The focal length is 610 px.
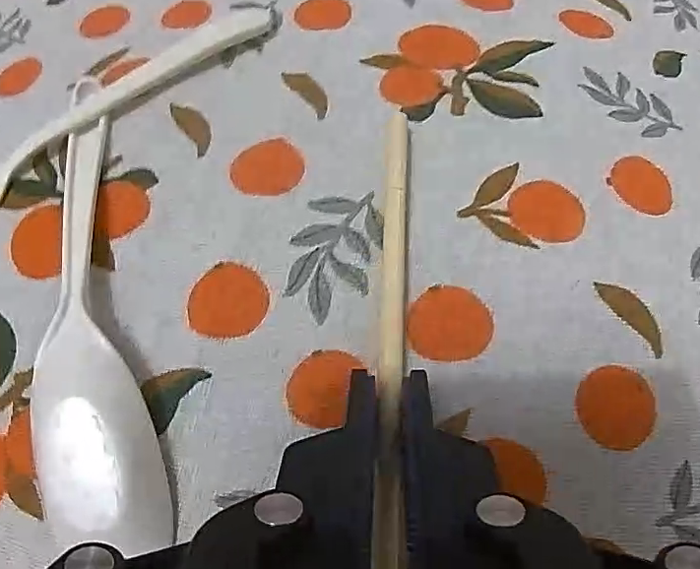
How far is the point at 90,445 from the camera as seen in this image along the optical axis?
0.120m

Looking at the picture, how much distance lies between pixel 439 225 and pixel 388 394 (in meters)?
0.049

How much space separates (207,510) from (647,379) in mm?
108

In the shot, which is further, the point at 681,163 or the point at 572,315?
the point at 681,163

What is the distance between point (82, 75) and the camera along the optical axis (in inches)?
7.63

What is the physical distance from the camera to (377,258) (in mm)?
154

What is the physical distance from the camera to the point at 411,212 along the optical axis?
161mm

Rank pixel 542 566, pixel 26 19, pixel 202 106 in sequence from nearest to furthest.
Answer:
pixel 542 566
pixel 202 106
pixel 26 19

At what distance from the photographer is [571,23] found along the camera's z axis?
20.1 centimetres

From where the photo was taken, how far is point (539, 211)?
0.526 feet

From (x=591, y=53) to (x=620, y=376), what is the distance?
0.120m

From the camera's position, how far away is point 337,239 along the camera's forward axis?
15.7cm

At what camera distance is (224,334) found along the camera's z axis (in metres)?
0.145

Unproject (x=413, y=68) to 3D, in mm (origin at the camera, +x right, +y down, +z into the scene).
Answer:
(20, -70, 189)

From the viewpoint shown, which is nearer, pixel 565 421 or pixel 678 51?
pixel 565 421

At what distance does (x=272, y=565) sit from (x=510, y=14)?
200 mm

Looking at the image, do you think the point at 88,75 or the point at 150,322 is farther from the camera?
the point at 88,75

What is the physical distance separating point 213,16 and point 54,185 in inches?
3.45

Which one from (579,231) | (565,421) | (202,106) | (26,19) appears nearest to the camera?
(565,421)

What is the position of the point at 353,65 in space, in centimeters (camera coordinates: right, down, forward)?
(0.1, -7.1, 19.0)

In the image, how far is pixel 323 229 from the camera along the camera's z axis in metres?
0.159

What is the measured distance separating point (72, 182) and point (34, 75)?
6.8cm

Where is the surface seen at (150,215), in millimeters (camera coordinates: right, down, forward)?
(-56, -19, 163)
